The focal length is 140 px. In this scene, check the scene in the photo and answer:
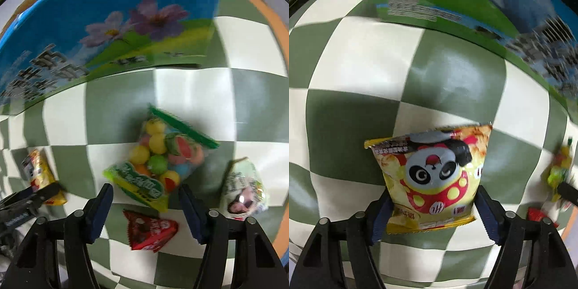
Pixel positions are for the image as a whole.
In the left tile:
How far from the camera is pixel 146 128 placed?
0.12 meters

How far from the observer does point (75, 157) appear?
5.98 inches

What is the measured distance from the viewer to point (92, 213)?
0.07m

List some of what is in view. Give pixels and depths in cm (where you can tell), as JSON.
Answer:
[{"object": "green header strip", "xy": [186, 128], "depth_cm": 10.8}, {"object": "pale green-and-white pouch", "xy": [244, 189]}, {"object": "red triangular foil packet", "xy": [151, 231]}]

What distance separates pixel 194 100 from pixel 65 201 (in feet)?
0.69

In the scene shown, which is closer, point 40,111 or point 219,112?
point 219,112

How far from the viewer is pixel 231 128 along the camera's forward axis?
104 millimetres

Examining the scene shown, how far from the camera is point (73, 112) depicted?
0.473ft

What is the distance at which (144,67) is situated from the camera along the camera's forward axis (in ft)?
0.39

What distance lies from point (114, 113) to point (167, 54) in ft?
0.25

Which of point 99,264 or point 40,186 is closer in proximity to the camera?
point 40,186

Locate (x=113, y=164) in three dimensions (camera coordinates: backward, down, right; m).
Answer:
(-0.138, 0.020, -0.032)

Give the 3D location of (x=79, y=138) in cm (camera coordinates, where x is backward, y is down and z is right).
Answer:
(-14.6, -0.8, -7.5)

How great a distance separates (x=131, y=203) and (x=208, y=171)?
0.294 feet

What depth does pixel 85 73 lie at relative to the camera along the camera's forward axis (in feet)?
0.38

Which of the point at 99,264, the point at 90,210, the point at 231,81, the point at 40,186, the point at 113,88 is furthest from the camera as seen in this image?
the point at 99,264

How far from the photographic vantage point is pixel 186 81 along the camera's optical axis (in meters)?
0.11

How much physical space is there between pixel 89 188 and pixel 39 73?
0.14m
